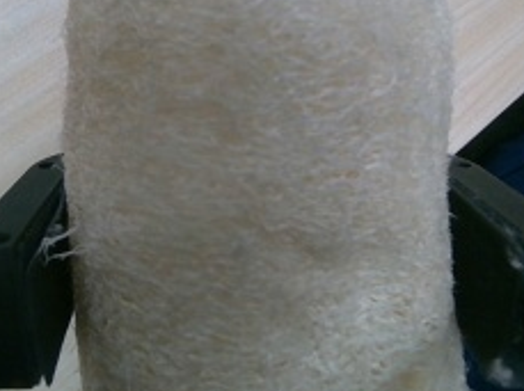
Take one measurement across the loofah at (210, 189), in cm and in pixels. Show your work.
True size: about 5.4 cm
Edges: (69, 196), (444, 180)
Apparent size = sqrt((444 - 69)^2 + (196 - 180)^2) = 375 px
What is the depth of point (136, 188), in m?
0.067
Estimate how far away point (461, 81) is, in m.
0.243
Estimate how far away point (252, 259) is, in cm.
6.5
